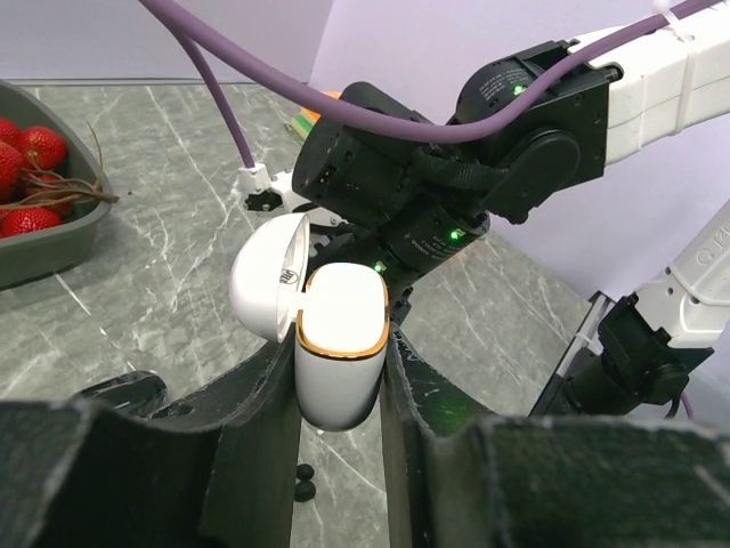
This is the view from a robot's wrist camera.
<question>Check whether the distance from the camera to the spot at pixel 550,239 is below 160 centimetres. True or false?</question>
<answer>True.</answer>
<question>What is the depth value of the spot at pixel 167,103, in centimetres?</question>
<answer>It's about 66.7 centimetres away.</answer>
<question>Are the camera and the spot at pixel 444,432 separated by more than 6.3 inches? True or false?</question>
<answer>False.</answer>
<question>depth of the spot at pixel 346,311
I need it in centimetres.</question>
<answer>The spot at pixel 346,311 sits about 12.3 centimetres away.</answer>
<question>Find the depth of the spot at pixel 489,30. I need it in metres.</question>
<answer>About 0.711 metres.</answer>
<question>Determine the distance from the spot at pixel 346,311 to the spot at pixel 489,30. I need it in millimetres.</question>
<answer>Straight line: 744 millimetres.</answer>
